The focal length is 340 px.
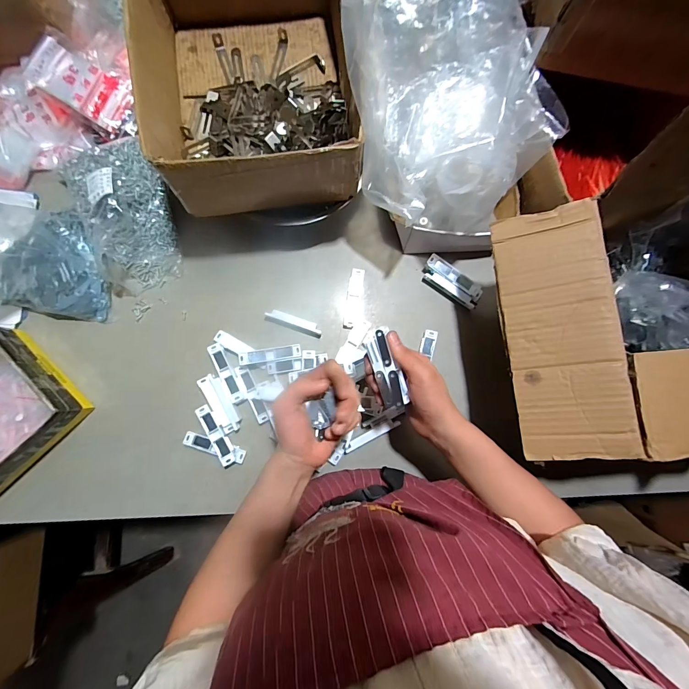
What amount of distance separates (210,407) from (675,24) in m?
0.74

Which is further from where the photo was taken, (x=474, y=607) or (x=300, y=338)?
(x=300, y=338)

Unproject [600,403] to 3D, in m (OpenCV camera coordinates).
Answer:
(0.278, 0.064, 0.369)

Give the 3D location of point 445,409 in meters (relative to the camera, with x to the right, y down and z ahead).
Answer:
(0.114, 0.073, 0.383)

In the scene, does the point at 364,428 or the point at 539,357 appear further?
the point at 364,428

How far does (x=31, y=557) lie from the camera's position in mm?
722

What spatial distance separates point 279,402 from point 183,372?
0.26m

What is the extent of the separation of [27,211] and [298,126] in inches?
18.26

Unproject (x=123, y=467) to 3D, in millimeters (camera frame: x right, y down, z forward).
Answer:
(-340, 189, 521)

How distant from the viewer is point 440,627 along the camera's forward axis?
0.20 metres

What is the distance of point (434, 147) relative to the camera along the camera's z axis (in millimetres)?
469

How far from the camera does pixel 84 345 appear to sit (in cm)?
53.7

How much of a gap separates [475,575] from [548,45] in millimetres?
593

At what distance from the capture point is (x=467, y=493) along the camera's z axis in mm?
320

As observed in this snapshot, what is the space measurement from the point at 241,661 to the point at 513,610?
17.0cm

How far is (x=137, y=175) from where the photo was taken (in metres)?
0.51

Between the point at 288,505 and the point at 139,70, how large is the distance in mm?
524

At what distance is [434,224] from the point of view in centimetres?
53.6

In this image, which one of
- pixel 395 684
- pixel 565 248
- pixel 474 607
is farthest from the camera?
pixel 565 248

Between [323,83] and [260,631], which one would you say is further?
[323,83]

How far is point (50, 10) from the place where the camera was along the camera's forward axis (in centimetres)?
51.1

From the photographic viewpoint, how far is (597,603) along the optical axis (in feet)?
0.70

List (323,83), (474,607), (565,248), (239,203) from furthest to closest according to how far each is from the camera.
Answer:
(323,83), (239,203), (565,248), (474,607)
